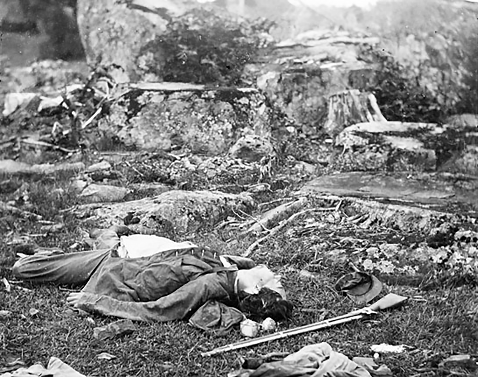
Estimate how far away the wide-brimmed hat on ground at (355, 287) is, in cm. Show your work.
Endpoints: (343, 275), (375, 297)
Actual span ≈ 28.0 cm
Span in pixels = sqrt((375 - 343)^2 + (297 - 275)^2) = 39 px
Focal length ≈ 670 px
Depth = focal length * actual span / span in pixels = 670 * 28.0 / 39 = 481.0 cm
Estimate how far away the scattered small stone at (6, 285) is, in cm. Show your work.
Endpoints: (4, 277), (9, 292)
Actual span ≈ 11.6 cm
Span in pixels = sqrt((9 - 4)^2 + (292 - 277)^2) = 16 px
Depth = focal length * actual span / span in pixels = 670 * 11.6 / 16 = 485.8 cm
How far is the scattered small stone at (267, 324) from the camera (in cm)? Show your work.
Endpoints: (261, 324), (276, 324)
Actual span ≈ 9.9 cm
Span in pixels = 276 - 261 = 15 px
Depth = focal length * actual span / span in pixels = 670 * 9.9 / 15 = 442.2 cm
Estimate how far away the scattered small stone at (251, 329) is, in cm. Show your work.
Endpoints: (239, 328), (259, 328)
Actual span ≈ 13.0 cm
Span in pixels = 259 - 239 = 20 px
Depth = focal length * actual span / span in pixels = 670 * 13.0 / 20 = 435.5 cm
